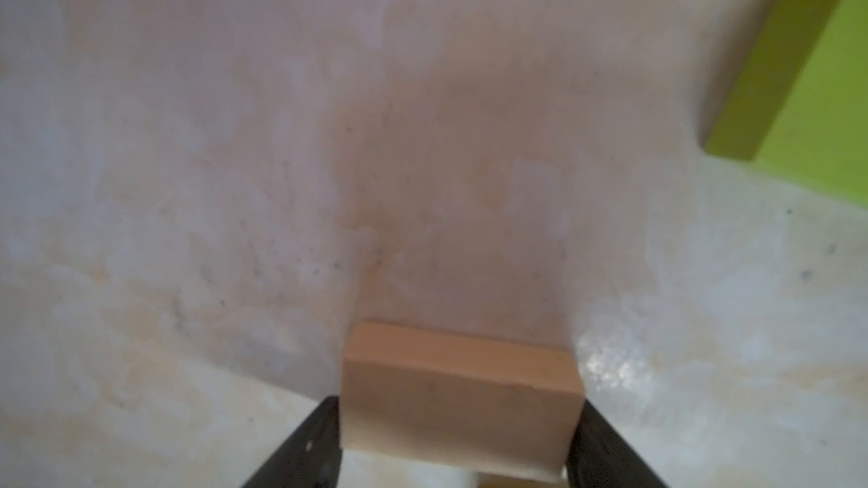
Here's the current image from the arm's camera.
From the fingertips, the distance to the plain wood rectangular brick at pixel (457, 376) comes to 1.0 inches.
